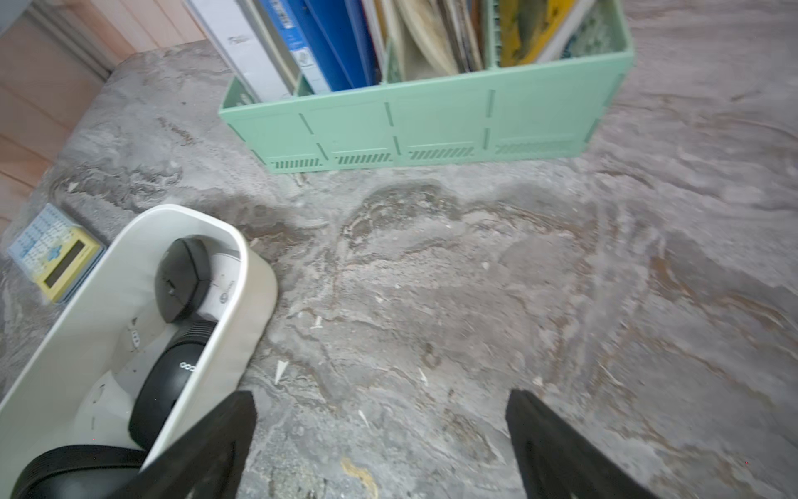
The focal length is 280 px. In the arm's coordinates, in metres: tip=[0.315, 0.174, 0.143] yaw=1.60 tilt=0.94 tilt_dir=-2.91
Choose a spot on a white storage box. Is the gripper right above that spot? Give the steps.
White storage box: at (54, 414)
Going straight down, the gripper lands at: (430, 397)
Gap right in the image ≈ -0.345 m
Gap up in the image ≈ -0.018 m
Image right, in the arm's axes = (cos(yaw), sin(yaw)) = (cos(1.60), sin(1.60)) = (-0.029, 1.000)
Image up, in the arm's axes = (-sin(yaw), cos(yaw)) = (-1.000, -0.029)
Move = gap right * image right + gap up * image up = -0.345 * (-0.029, 1.000) + (-0.018) * (-1.000, -0.029) = (0.028, -0.344) m
Target = tip + move = (0.315, 0.174) + (0.028, -0.344) = (0.343, -0.170) m
Length of the move = sqrt(0.028^2 + (-0.344)^2) = 0.345 m
Lined up (within 0.02 m)? 0.345 >= 0.02, so no
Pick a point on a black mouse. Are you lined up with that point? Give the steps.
Black mouse: at (184, 265)
Going straight down, the gripper lands at: (430, 397)
Gap right in the image ≈ -0.212 m
Gap up in the image ≈ 0.099 m
Image right, in the arm's axes = (cos(yaw), sin(yaw)) = (cos(1.60), sin(1.60)) = (-0.029, 1.000)
Image up, in the arm's axes = (-sin(yaw), cos(yaw)) = (-1.000, -0.029)
Move = gap right * image right + gap up * image up = -0.212 * (-0.029, 1.000) + 0.099 * (-1.000, -0.029) = (-0.093, -0.215) m
Target = tip + move = (0.315, 0.174) + (-0.093, -0.215) = (0.222, -0.041) m
Length of the move = sqrt((-0.093)^2 + (-0.215)^2) = 0.234 m
Lined up (within 0.02 m)? 0.234 >= 0.02, so no
